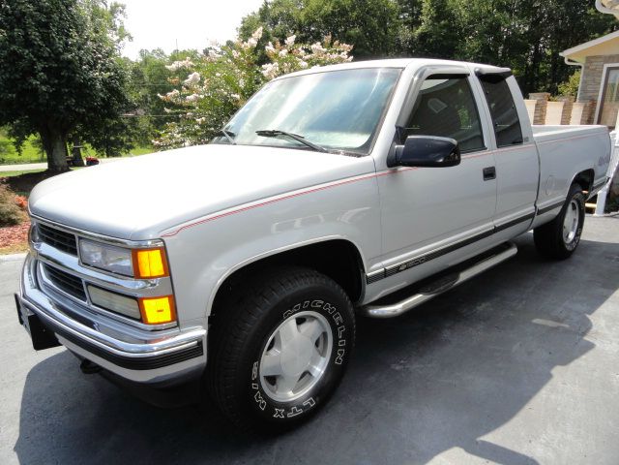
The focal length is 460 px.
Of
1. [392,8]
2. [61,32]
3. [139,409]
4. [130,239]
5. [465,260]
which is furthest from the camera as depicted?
[392,8]

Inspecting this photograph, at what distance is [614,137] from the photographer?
761 centimetres

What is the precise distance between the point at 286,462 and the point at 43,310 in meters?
1.44

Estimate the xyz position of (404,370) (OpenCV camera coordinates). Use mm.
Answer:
(634, 917, 3064)

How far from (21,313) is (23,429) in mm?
685

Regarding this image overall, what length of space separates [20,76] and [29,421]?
10.7 m

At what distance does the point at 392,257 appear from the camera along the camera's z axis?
9.28 feet

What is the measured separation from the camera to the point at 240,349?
6.95 feet

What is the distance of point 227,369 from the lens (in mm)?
2125

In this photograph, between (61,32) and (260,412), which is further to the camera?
(61,32)

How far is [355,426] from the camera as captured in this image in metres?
2.54

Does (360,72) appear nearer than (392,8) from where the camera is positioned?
Yes

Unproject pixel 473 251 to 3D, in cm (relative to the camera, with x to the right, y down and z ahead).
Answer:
(127, 15, 356)

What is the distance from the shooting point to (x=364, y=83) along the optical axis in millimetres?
3049

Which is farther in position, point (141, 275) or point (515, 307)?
point (515, 307)

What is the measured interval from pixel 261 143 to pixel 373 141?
808 millimetres

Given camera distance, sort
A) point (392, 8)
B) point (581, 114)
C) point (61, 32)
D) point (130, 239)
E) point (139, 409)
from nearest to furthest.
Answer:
point (130, 239) < point (139, 409) < point (61, 32) < point (581, 114) < point (392, 8)

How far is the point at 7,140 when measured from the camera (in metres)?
49.8

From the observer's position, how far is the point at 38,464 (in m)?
2.36

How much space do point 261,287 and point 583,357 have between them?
2.39 m

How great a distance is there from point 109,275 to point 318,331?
1137 millimetres

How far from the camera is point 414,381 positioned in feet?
9.64

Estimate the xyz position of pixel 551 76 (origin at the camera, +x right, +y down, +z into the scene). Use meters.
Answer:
(17.65, -11.38, 33.56)
